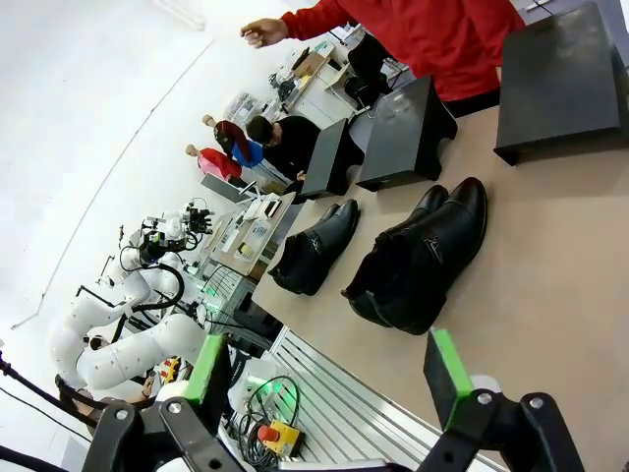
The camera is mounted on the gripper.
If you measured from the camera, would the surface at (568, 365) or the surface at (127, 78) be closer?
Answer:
Between the surface at (568, 365) and the surface at (127, 78), the one closer to the camera is the surface at (568, 365).
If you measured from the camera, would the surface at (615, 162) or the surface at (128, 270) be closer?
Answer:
Between the surface at (615, 162) and the surface at (128, 270), the one closer to the camera is the surface at (615, 162).
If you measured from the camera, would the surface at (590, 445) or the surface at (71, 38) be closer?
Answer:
Between the surface at (590, 445) and the surface at (71, 38), the one closer to the camera is the surface at (590, 445).
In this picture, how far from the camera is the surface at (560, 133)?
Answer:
The camera sees the surface at (560, 133) at a depth of 36.7 cm.
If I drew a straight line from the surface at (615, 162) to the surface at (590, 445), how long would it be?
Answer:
The distance of the surface at (615, 162) from the surface at (590, 445) is about 34.0 cm.
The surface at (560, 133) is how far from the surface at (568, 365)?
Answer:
Measured point to point, the surface at (568, 365) and the surface at (560, 133) are 28.5 cm apart.
